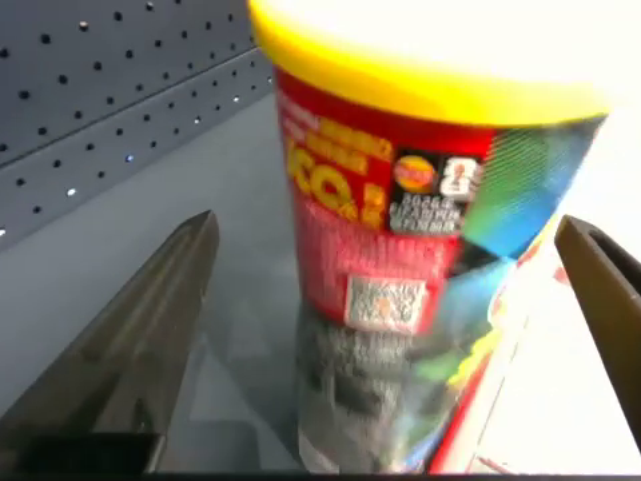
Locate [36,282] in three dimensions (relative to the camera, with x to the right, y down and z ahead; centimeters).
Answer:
(-18.0, 2.7, 29.2)

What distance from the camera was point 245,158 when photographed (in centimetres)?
40.0

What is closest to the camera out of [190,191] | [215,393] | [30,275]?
[215,393]

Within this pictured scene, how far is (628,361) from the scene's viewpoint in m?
0.088

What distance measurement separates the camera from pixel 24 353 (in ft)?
0.845

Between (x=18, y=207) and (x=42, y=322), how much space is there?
8.8cm

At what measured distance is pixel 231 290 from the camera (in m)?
0.289

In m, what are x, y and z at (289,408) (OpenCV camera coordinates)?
(-0.016, 0.090, 0.233)

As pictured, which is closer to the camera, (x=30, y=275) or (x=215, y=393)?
(x=215, y=393)

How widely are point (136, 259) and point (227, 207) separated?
0.078 m

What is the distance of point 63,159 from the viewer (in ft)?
1.061

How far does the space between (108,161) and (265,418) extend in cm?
24.0

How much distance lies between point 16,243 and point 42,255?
0.075ft

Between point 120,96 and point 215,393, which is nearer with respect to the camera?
point 215,393

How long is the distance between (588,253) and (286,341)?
18.9 centimetres

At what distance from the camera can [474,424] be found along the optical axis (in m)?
0.226

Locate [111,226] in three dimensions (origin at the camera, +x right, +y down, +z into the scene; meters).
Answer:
(-0.151, -0.010, 0.330)

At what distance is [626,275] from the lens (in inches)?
3.69

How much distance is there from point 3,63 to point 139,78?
0.303 ft

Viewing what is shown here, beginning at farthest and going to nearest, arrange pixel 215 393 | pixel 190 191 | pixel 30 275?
pixel 190 191 → pixel 30 275 → pixel 215 393

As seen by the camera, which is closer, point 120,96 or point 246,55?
point 120,96

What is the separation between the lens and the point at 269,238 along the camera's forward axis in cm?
32.5

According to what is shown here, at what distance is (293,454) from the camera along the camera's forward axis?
0.708 ft
